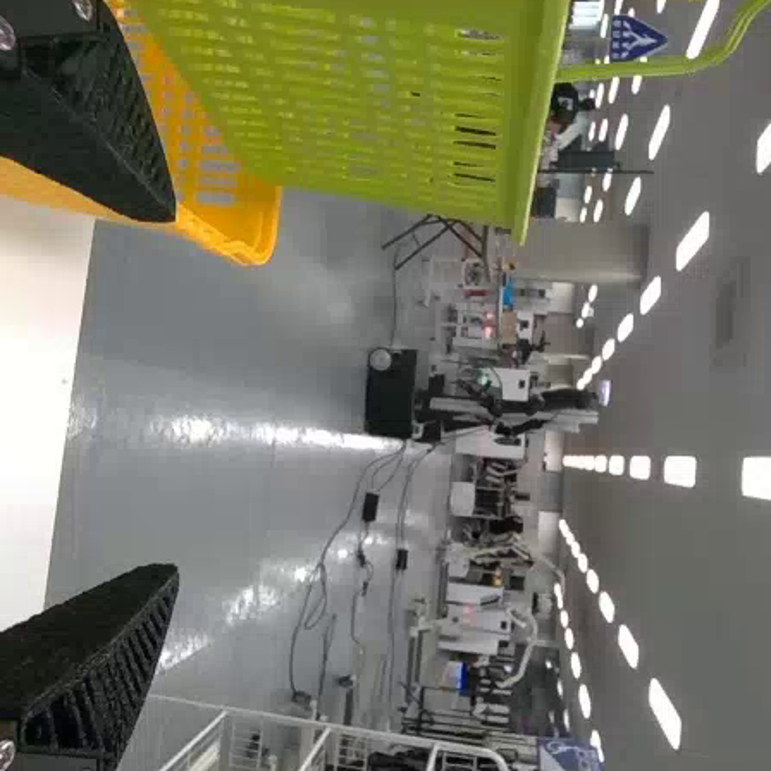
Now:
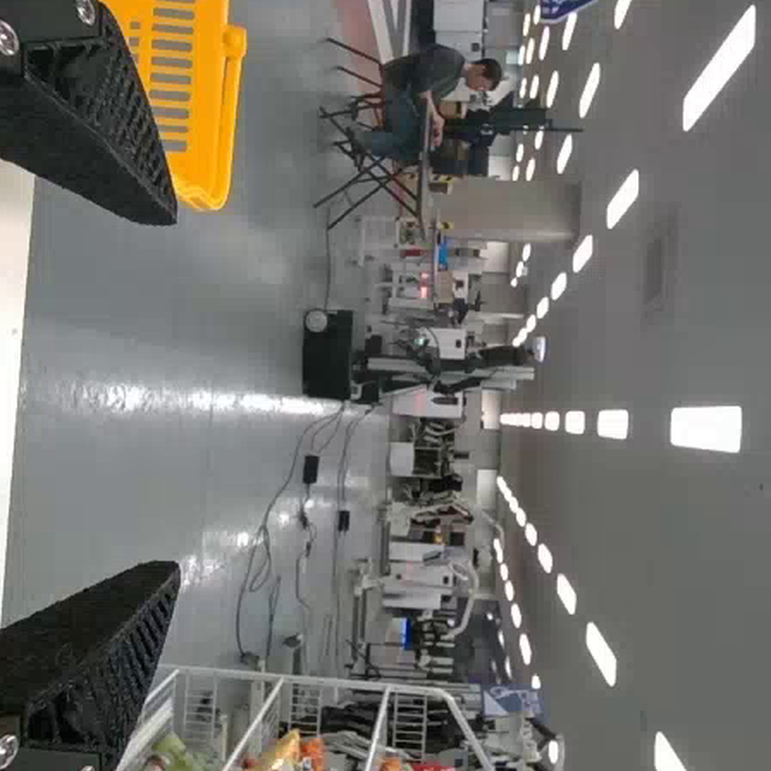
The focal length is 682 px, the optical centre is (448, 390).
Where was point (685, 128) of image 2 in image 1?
[759, 168]
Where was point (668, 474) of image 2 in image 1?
[739, 526]
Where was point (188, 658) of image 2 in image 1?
[238, 696]
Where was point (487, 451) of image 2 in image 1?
[549, 494]
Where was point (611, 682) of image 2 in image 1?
[676, 745]
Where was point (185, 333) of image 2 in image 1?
[250, 370]
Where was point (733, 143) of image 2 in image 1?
out of view
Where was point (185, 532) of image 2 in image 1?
[242, 566]
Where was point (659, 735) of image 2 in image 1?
out of view
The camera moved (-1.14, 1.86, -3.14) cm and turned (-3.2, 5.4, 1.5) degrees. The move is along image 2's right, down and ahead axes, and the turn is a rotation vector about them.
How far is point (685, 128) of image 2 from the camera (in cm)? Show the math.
In image 1: (759, 168)
Lens distortion: small
With the camera's turn undone = (759, 168) rotated by (3.2, -5.4, -1.5) degrees = (683, 127)
Shift in x = 683 - 685 = -2 px, too small to triangulate
Depth by eye ≈ 515.0 cm
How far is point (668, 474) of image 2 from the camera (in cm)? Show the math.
In image 1: (739, 526)
Lens distortion: small
With the camera's turn undone = (739, 526) rotated by (3.2, -5.4, -1.5) degrees = (666, 476)
Shift in x = 666 - 668 = -2 px, too small to triangulate
Depth by eye ≈ 514.6 cm
